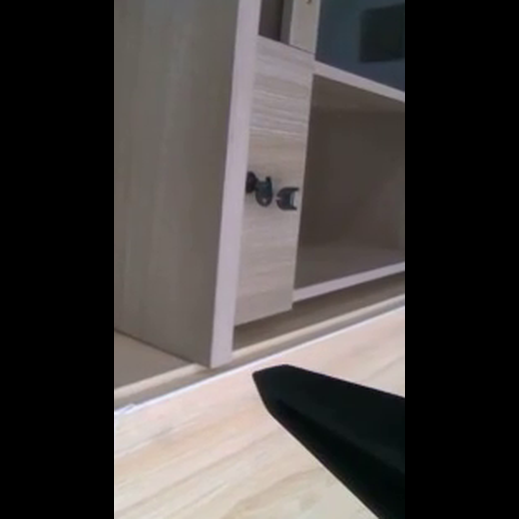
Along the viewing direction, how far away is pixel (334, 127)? Approximately 94.4 centimeters.
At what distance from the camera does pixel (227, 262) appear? Looks like 45.1 centimeters.
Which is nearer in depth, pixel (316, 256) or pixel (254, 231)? Looks like pixel (254, 231).
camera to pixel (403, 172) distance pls That's 86.9 centimeters.
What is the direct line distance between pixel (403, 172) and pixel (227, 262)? Straight line: 51.5 centimeters.
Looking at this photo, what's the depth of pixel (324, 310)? Depth: 62.6 centimeters.
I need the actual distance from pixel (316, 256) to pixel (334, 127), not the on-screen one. Just about 29.5 centimeters.
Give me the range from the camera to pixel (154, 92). About 48.7 centimeters.
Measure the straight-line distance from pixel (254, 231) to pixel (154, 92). Roughly 15.6 centimeters in a straight line.
